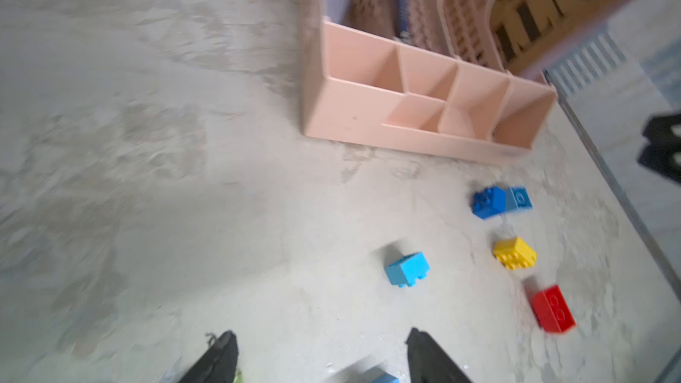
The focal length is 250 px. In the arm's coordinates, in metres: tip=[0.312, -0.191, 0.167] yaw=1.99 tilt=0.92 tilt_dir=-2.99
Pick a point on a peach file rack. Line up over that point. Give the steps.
Peach file rack: at (394, 95)
Where the gripper would land: (275, 329)
Error right in the picture ≈ 0.081 m
Error up in the picture ≈ 0.185 m
Picture right, in the arm's axes = (cos(yaw), sin(yaw)) = (cos(1.99), sin(1.99)) = (-0.407, 0.913)
Picture up, in the arm's axes = (-sin(yaw), cos(yaw)) = (-0.913, -0.407)
Move = error right × picture right + error up × picture up = 0.081 × (-0.407, 0.913) + 0.185 × (-0.913, -0.407) = (-0.202, -0.001) m
Goal = tip + move = (0.312, -0.191) + (-0.202, -0.001) = (0.110, -0.192) m
Distance to move = √((-0.202)² + (-0.001)²) = 0.202 m
Already lined up (within 0.02 m)? 0.202 ≥ 0.02, so no
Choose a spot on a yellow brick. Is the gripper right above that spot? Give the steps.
Yellow brick: at (514, 253)
Where the gripper would land: (275, 329)
Error right in the picture ≈ 0.278 m
Error up in the picture ≈ 0.073 m
Picture right, in the arm's axes = (cos(yaw), sin(yaw)) = (cos(1.99), sin(1.99)) = (-0.407, 0.913)
Picture up, in the arm's axes = (-sin(yaw), cos(yaw)) = (-0.913, -0.407)
Move = error right × picture right + error up × picture up = 0.278 × (-0.407, 0.913) + 0.073 × (-0.913, -0.407) = (-0.180, 0.224) m
Goal = tip + move = (0.312, -0.191) + (-0.180, 0.224) = (0.132, 0.033) m
Distance to move = √((-0.180)² + 0.224²) = 0.287 m
Lined up (within 0.02 m)? 0.287 ≥ 0.02, so no
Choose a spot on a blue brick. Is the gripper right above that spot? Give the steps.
Blue brick: at (409, 269)
Where the gripper would land: (275, 329)
Error right in the picture ≈ 0.121 m
Error up in the picture ≈ 0.049 m
Picture right, in the arm's axes = (cos(yaw), sin(yaw)) = (cos(1.99), sin(1.99)) = (-0.407, 0.913)
Picture up, in the arm's axes = (-sin(yaw), cos(yaw)) = (-0.913, -0.407)
Move = error right × picture right + error up × picture up = 0.121 × (-0.407, 0.913) + 0.049 × (-0.913, -0.407) = (-0.094, 0.091) m
Goal = tip + move = (0.312, -0.191) + (-0.094, 0.091) = (0.218, -0.100) m
Distance to move = √((-0.094)² + 0.091²) = 0.131 m
Lined up (within 0.02 m)? 0.131 ≥ 0.02, so no
